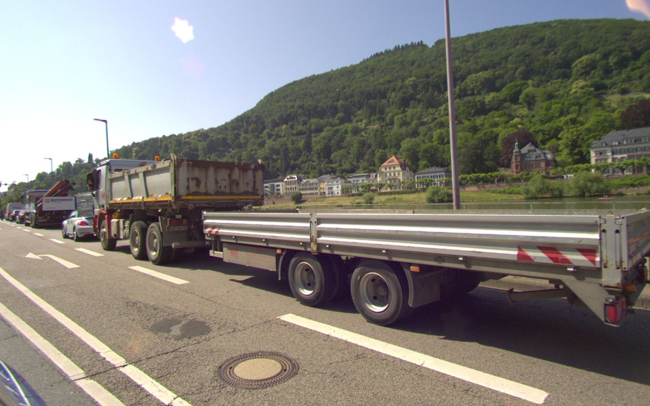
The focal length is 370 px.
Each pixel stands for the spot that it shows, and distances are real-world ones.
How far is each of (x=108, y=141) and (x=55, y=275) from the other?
20.0 metres

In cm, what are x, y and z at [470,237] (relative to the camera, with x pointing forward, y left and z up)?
(365, -140, -32)

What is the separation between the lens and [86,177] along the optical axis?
42.3 feet

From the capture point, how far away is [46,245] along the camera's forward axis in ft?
51.1

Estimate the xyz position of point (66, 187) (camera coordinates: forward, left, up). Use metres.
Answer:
(26.53, 19.09, 1.08)

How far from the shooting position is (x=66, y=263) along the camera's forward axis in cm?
1000

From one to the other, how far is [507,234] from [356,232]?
1.73 meters

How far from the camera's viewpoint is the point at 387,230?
4.31 m

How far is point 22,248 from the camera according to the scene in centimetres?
1422

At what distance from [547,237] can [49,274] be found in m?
9.87

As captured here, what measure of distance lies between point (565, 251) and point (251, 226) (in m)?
4.42

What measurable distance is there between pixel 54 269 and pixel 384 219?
8.25m

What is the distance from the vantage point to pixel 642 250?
9.28 ft

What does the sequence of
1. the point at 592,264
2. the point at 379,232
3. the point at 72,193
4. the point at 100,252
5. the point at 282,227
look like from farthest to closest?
the point at 72,193
the point at 100,252
the point at 282,227
the point at 379,232
the point at 592,264

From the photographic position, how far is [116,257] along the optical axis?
11462mm

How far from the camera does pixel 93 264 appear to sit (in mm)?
9756

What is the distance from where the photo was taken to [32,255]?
39.6 feet

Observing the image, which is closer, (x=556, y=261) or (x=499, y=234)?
(x=556, y=261)

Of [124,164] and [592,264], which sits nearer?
[592,264]

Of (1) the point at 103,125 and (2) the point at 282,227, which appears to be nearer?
(2) the point at 282,227

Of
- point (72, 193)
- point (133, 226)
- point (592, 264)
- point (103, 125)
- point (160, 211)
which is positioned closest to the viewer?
point (592, 264)

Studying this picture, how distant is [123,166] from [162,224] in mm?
5079

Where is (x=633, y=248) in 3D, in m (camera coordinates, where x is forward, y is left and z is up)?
(2.82, -2.25, -0.33)
